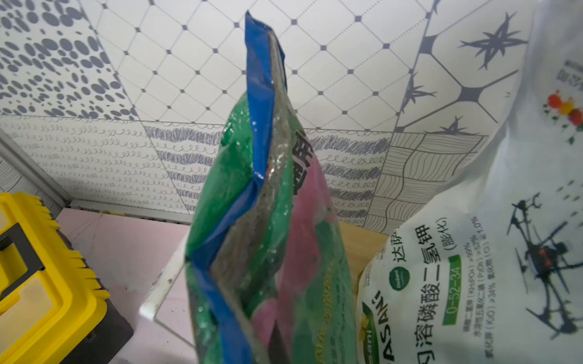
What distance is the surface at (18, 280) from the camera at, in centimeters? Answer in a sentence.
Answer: Looking through the camera, the surface at (18, 280) is about 34.2cm away.
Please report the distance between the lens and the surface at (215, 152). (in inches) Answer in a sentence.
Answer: The surface at (215, 152) lies at roughly 18.6in from the camera.
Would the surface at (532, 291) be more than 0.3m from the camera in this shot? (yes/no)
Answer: No.
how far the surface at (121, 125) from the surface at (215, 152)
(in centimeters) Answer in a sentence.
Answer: The distance separating the surface at (121, 125) and the surface at (215, 152) is roughly 18.0cm.
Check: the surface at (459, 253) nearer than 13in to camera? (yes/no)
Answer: Yes.
